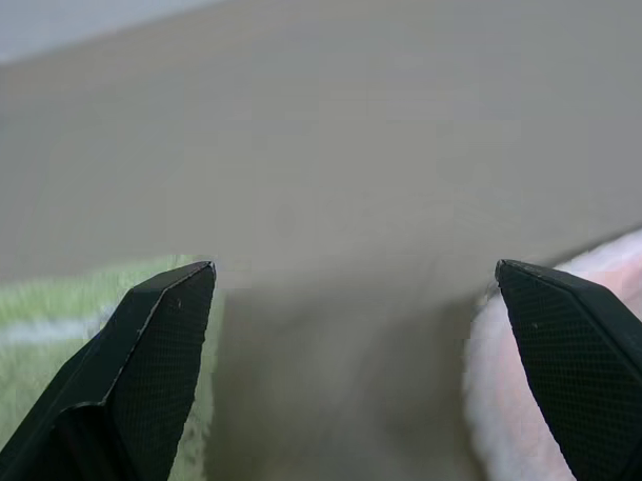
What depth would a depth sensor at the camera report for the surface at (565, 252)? Approx. 178 mm.
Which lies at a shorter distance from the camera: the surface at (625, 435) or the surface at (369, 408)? The surface at (625, 435).
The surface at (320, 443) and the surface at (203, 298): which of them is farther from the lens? The surface at (320, 443).
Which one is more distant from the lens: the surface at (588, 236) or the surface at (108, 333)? The surface at (588, 236).
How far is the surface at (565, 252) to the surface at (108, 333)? Approx. 180 mm.
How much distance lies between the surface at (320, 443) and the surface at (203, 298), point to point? Approx. 77 mm.
